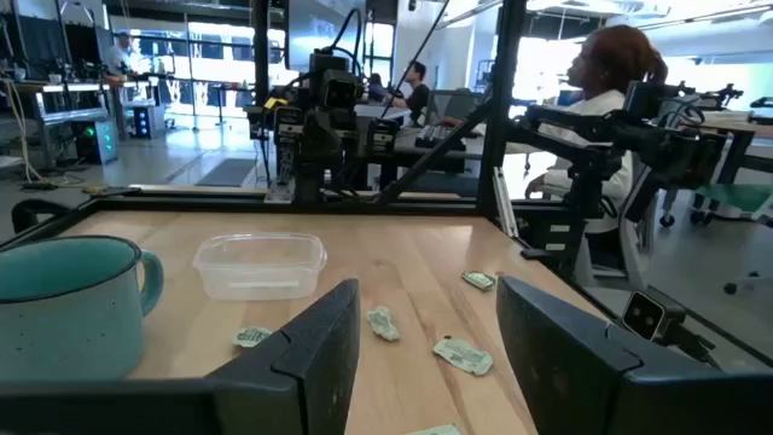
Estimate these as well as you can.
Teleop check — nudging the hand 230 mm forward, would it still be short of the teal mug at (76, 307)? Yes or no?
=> no
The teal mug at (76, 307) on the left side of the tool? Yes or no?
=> yes
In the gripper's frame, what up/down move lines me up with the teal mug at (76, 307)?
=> 93 mm down
